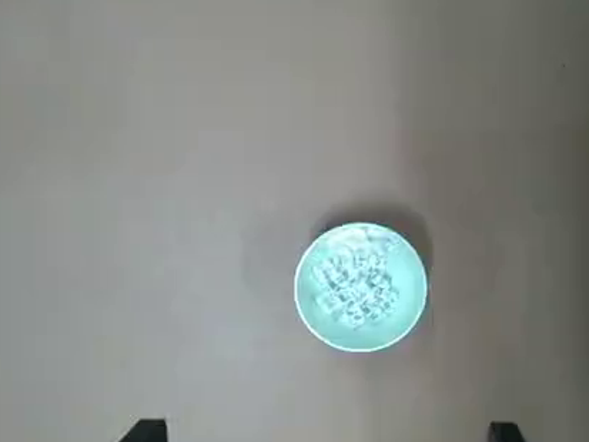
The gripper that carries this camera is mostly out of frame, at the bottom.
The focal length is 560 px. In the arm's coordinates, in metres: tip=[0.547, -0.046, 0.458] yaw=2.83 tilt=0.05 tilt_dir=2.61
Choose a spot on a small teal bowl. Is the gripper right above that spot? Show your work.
Small teal bowl: pixel (350, 240)
Going straight down, the gripper lands at: (340, 243)
Error right in the image ≈ 0.010 m
Error up in the image ≈ 0.003 m
Image right, in the arm's axes = (cos(yaw), sin(yaw)) = (cos(2.83), sin(2.83)) = (-0.952, 0.307)
Image up, in the arm's axes = (-sin(yaw), cos(yaw)) = (-0.307, -0.952)
Move = error right × image right + error up × image up = 0.010 × (-0.952, 0.307) + 0.003 × (-0.307, -0.952) = (-0.010, 0.000) m
Goal = tip + move = (0.547, -0.046) + (-0.010, 0.000) = (0.537, -0.046) m
Length of the move = √((-0.010)² + 0.000²) = 0.010 m
Lined up (within 0.02 m)? 0.010 < 0.02, so yes
